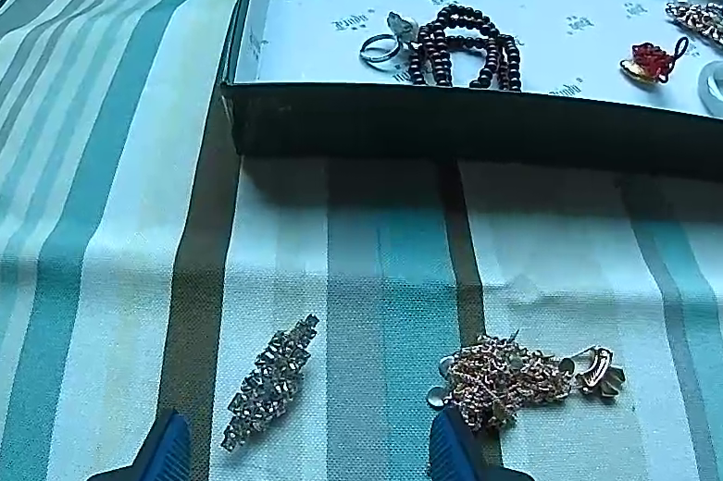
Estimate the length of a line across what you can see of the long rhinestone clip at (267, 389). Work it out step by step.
Actual size ≈ 4.5 cm
Opposite edges: (230, 450), (314, 315)
Apparent size = √((314 − 230)² + (450 − 315)²) = 159 px
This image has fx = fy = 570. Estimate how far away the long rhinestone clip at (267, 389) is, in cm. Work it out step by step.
Depth = focal length × actual size / apparent size = 570 × 4.5 / 159 = 16.1 cm
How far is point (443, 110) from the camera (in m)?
0.19
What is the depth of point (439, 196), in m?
0.20
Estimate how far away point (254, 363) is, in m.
0.17
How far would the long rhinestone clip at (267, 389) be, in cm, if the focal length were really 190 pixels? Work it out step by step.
Depth = focal length × actual size / apparent size = 190 × 4.5 / 159 = 5.4 cm
